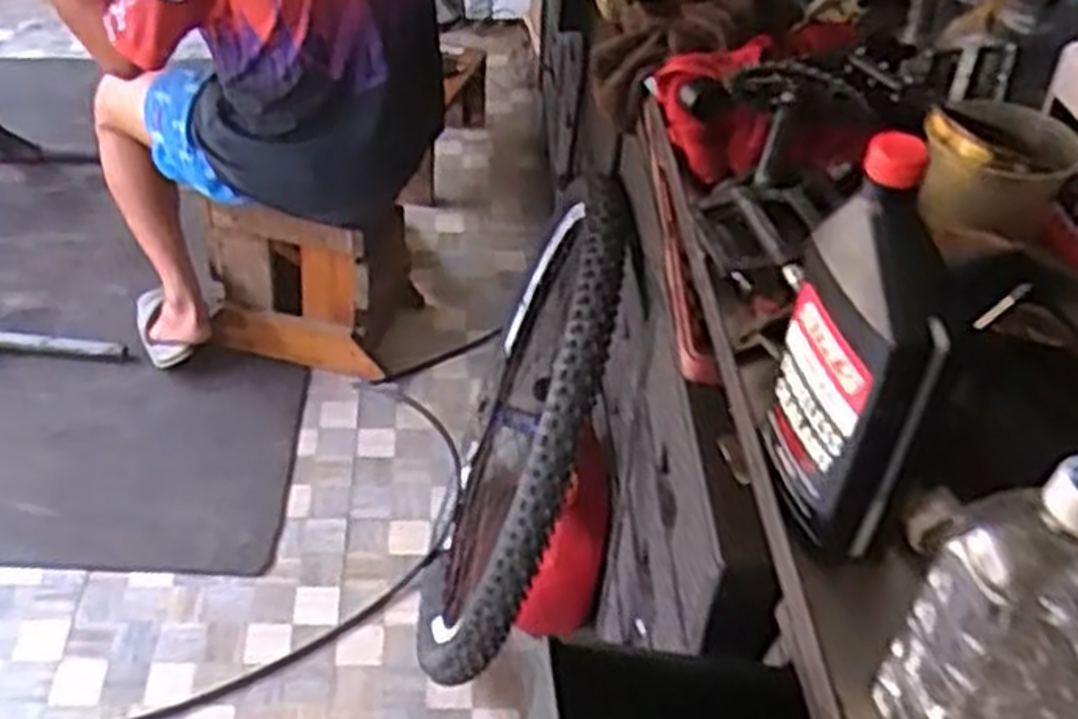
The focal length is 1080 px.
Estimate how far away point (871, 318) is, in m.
0.589
